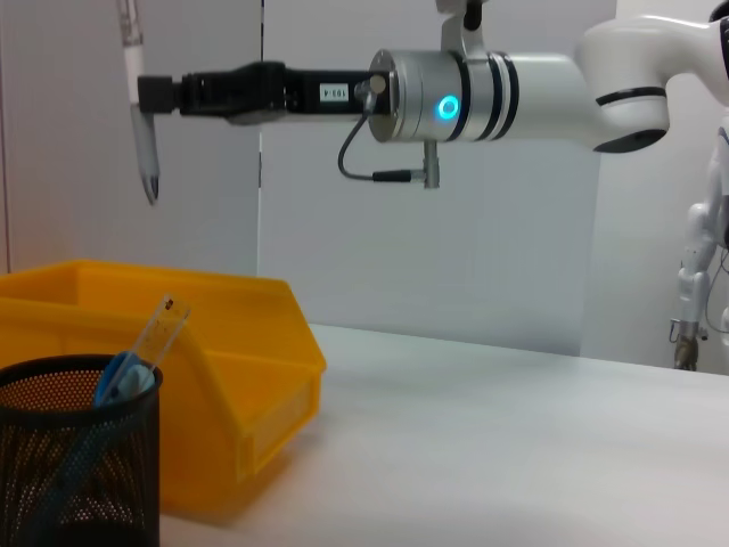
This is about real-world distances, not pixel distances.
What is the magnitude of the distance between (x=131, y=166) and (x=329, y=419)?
0.930 ft

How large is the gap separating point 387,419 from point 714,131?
6.739 ft

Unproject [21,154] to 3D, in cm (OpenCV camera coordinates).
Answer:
(-23.9, -8.7, 49.9)

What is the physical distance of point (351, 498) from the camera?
1.458 feet

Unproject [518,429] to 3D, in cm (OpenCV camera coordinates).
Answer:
(13.2, 12.4, 56.6)

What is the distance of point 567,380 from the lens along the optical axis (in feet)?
2.29

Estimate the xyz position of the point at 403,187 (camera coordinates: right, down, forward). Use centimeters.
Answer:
(5.6, -10.5, 81.6)

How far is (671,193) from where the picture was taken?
2281 millimetres

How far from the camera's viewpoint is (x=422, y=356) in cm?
75.5

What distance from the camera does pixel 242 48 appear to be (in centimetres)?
79.2

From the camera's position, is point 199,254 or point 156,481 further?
point 199,254

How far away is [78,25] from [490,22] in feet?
1.41

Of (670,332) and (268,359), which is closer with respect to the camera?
(268,359)

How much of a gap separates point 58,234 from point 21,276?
2.17 inches

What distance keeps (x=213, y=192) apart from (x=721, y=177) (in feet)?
5.26

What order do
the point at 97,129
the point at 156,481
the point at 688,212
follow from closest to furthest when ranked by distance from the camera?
the point at 156,481 < the point at 97,129 < the point at 688,212

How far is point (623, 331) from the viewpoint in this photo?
2.39m

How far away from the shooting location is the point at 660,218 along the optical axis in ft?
7.55

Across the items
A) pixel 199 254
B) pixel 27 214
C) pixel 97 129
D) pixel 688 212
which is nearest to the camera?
pixel 27 214

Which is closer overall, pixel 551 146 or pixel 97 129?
pixel 97 129

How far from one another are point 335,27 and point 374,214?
219 mm

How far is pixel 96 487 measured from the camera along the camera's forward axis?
1.027 feet

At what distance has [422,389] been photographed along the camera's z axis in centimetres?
65.2
